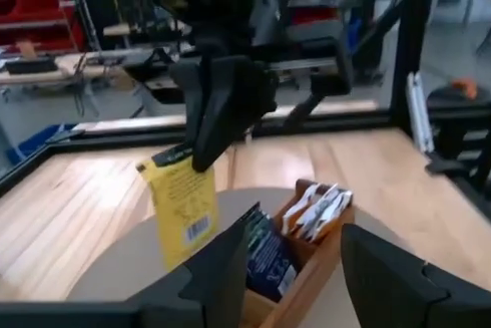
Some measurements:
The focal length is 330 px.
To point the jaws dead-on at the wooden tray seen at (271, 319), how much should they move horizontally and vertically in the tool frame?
0.7 centimetres left / 12.6 centimetres down
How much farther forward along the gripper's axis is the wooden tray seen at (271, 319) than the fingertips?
10.0 centimetres
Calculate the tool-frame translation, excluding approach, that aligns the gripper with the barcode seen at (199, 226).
5.9 centimetres left / 5.5 centimetres down
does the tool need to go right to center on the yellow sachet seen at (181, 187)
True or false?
false
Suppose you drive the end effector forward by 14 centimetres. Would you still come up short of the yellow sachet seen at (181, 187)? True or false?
false
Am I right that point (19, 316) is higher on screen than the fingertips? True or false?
false
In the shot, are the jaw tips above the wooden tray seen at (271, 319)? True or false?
true
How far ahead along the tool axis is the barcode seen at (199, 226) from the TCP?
11.6 centimetres
